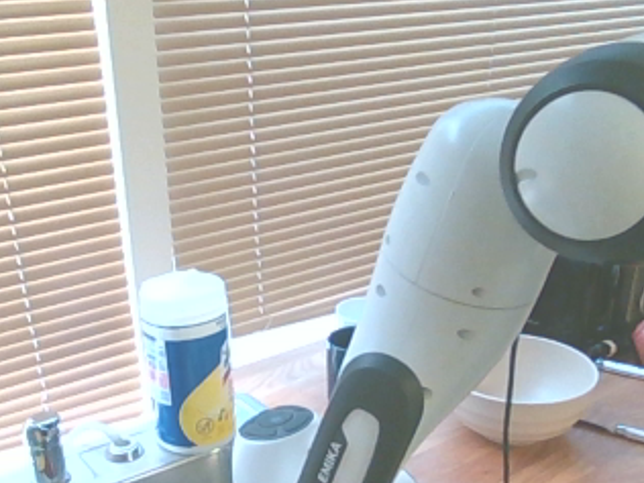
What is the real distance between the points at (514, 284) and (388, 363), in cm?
9.4
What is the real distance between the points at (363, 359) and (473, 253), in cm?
10.0
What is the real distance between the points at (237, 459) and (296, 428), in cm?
6.1
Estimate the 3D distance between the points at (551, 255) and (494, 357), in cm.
8.0
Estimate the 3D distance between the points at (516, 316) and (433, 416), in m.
0.09
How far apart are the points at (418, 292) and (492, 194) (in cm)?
7.8
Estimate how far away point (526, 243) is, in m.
0.50
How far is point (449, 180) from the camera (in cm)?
49.8
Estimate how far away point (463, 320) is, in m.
0.52
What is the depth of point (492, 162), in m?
0.48
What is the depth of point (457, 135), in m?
0.49
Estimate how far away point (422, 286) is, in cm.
52.4
